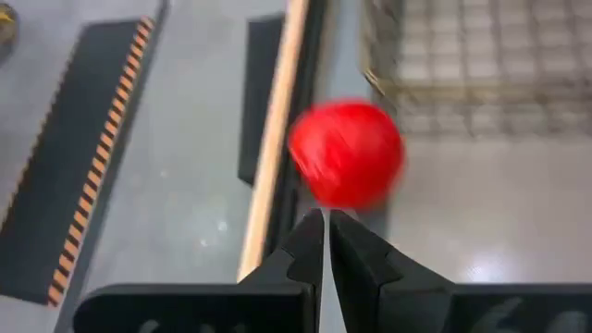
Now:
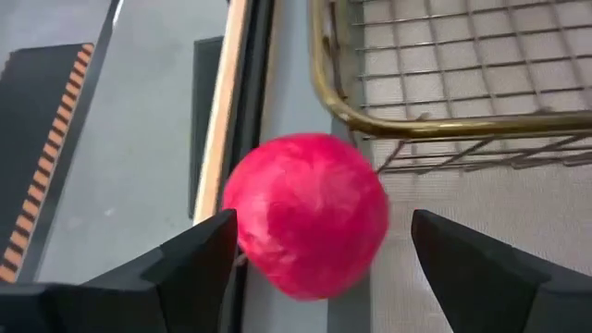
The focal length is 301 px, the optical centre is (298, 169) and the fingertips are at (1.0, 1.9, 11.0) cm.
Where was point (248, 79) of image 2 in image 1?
[305, 62]
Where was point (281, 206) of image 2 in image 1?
[333, 150]
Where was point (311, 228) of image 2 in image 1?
[349, 161]
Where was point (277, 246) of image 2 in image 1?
[328, 173]
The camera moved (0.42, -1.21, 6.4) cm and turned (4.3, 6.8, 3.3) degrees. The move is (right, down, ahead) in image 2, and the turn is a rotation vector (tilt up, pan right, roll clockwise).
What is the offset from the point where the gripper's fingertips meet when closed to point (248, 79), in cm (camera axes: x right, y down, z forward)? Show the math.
Same point in image 1: (305, 62)
Lens distortion: small
With the camera's turn undone = (305, 62) rotated by (-4.3, -6.8, -3.3) degrees = (264, 87)
Disparity in x = 264 − 248 = 16 px
Pixels from centre = 264 − 298 = -34 px
Depth = (focal length × move right − pixels from centre × move ahead) / disparity = (301 × 0.42 − (-34) × 6.4) / 16 = (126.42 − (-217.6)) / 16 = 344.02 / 16 = 21.5 cm
Right of the camera = (x − centre x) × depth / focal length = (248 − 298) × 21.5 / 301 = -3.6 cm
Down from the camera = (y − centre y) × depth / focal length = (79 − 169) × 21.5 / 301 = -6.4 cm
From the fingertips = (right, down, depth) − fingertips = (-3.6, -6.4, 21.5) − (1.0, 1.9, 11.0) = (-4.6, -8.3, 10.5) cm
Between the fingers? no
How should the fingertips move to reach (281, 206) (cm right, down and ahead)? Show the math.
Same point in image 1: (333, 150)
Lens distortion: small
With the camera's turn undone = (333, 150) rotated by (-4.3, -6.8, -3.3) degrees = (297, 172)
Disparity in y = 172 − 206 = -34 px
Pixels from centre = 172 − 169 = 3 px
Depth = (focal length × move down − pixels from centre × move ahead) / disparity = (301 × (-1.21) − 3 × 6.4) / (-34) = (-364.21 − 19.2) / (-34) = -383.41 / (-34) = 11.3 cm
Right of the camera = (x − centre x) × depth / focal length = (281 − 298) × 11.3 / 301 = -0.6 cm
Down from the camera = (y − centre y) × depth / focal length = (206 − 169) × 11.3 / 301 = 1.4 cm
From the fingertips = (right, down, depth) − fingertips = (-0.6, 1.4, 11.3) − (1.0, 1.9, 11.0) = (-1.6, -0.5, 0.3) cm
Between the fingers? yes
